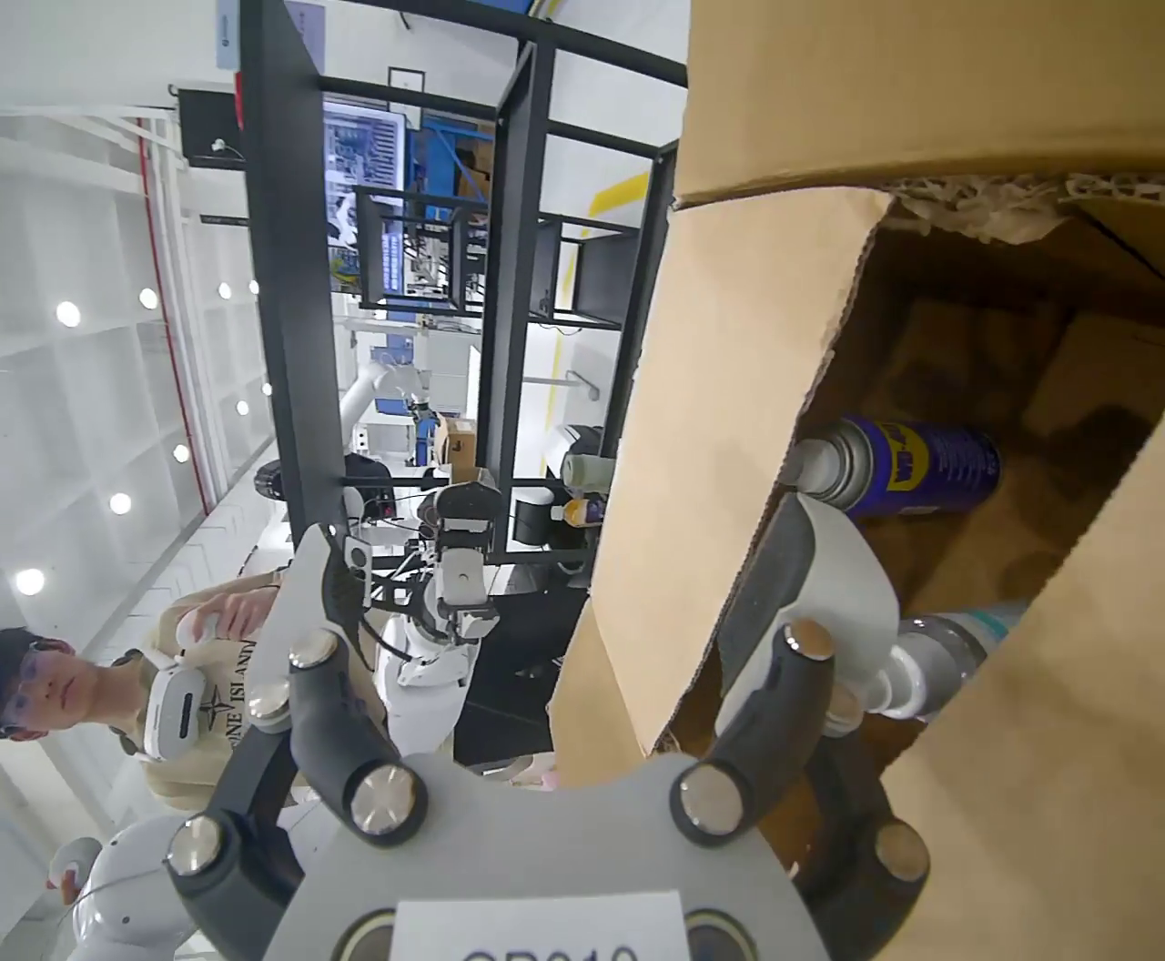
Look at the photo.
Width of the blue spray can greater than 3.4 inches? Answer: no
